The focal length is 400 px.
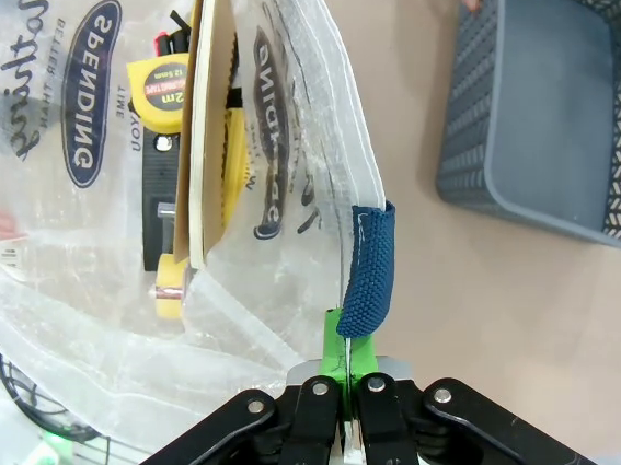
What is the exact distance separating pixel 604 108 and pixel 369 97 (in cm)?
28.7

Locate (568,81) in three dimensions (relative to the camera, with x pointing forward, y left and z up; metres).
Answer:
(0.352, -0.287, 0.171)

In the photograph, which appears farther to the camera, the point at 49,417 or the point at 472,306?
the point at 49,417

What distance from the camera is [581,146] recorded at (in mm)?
355

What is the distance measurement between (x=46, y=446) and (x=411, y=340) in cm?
60.3

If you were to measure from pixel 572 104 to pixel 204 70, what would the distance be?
0.39 metres

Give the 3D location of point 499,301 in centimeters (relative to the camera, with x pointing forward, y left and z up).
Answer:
(35.8, -18.8, -6.7)

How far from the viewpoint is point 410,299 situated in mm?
354

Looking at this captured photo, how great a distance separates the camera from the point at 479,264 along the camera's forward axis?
356 mm

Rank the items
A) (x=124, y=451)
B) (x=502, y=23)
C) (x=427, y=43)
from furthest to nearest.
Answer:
1. (x=124, y=451)
2. (x=427, y=43)
3. (x=502, y=23)

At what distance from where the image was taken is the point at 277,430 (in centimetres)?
9.3

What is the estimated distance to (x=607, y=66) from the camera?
0.35 meters

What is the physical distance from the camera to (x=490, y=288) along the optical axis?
35.7 cm

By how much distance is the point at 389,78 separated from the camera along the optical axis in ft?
1.14

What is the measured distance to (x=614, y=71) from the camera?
0.35 meters

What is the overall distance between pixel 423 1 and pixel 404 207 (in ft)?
0.71

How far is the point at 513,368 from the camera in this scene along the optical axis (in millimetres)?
361

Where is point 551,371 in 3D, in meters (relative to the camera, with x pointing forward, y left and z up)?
(0.363, -0.268, -0.152)

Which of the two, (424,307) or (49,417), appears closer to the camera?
(424,307)

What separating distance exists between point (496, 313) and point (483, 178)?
19.2 centimetres

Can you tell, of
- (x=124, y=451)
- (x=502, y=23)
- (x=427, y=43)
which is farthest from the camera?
(x=124, y=451)

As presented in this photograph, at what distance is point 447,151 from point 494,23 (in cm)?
12.6

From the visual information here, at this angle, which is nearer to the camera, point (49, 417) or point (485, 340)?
point (485, 340)
